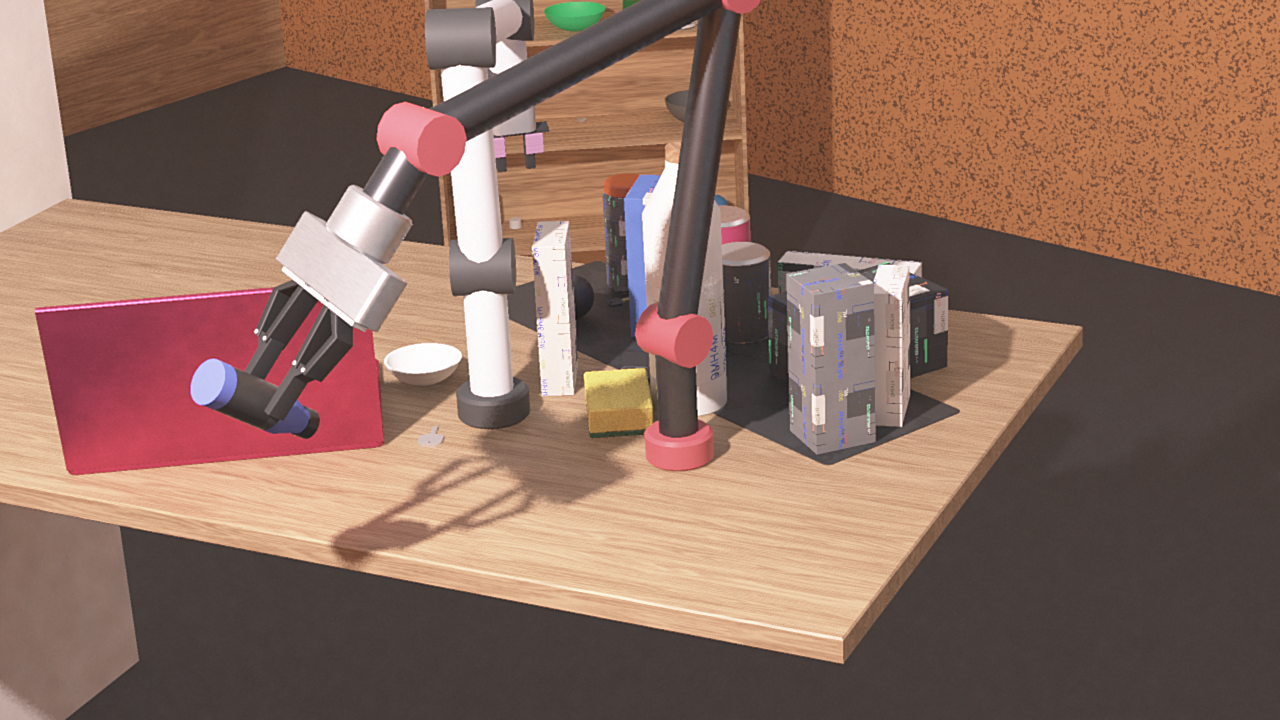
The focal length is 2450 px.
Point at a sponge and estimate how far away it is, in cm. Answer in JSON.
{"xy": [618, 403], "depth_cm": 277.2}
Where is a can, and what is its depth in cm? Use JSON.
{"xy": [746, 292], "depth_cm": 296.7}
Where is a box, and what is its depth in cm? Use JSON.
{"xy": [555, 308], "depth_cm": 284.2}
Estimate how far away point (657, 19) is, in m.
2.468
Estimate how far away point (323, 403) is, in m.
2.729
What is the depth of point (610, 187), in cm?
312.0
